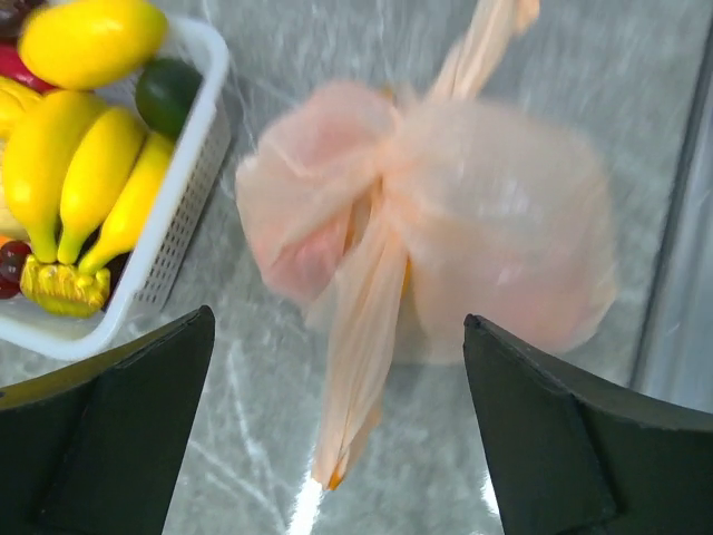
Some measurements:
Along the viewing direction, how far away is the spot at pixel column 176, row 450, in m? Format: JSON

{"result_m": 0.120}

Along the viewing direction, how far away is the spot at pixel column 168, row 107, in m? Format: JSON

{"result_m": 0.320}

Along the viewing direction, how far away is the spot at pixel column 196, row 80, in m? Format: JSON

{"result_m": 0.330}

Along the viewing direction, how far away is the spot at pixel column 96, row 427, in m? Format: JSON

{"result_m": 0.083}

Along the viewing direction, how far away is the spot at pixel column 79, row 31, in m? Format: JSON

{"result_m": 0.294}

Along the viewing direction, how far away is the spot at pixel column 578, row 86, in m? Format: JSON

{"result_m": 0.381}

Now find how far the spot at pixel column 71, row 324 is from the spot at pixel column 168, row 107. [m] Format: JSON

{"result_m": 0.175}

